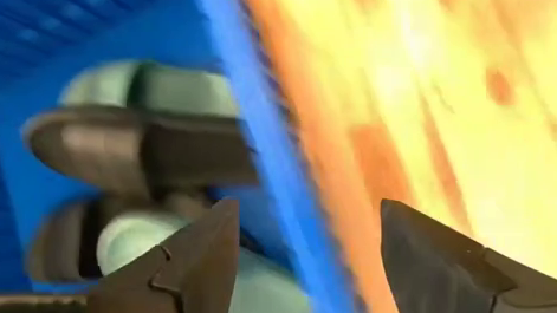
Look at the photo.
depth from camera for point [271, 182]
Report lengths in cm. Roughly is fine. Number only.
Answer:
23
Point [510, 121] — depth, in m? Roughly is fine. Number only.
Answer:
0.37
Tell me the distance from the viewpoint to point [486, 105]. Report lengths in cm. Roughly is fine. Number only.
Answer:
37
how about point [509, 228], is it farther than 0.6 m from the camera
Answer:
no
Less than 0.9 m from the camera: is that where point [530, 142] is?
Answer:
yes
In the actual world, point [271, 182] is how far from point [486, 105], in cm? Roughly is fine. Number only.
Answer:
26
